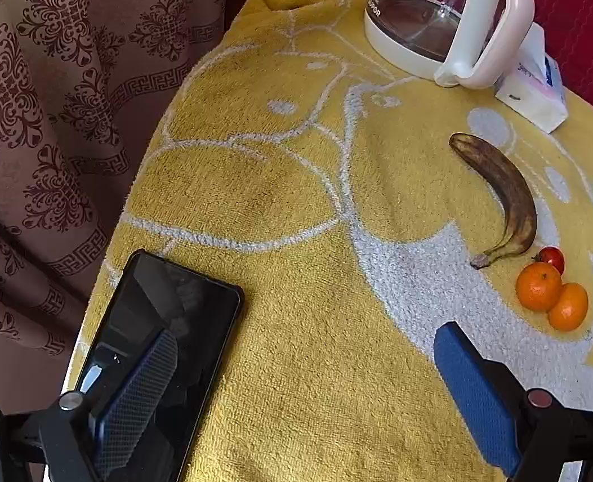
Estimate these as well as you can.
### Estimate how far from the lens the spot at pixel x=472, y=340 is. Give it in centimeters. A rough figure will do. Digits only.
22

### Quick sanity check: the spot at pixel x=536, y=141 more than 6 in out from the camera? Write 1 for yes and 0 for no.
1

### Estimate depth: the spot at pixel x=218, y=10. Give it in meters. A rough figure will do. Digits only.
0.66

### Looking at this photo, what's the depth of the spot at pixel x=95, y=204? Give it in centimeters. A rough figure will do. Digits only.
43

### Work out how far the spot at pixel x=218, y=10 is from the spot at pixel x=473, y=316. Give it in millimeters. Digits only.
797

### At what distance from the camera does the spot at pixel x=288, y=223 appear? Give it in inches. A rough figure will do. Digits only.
9

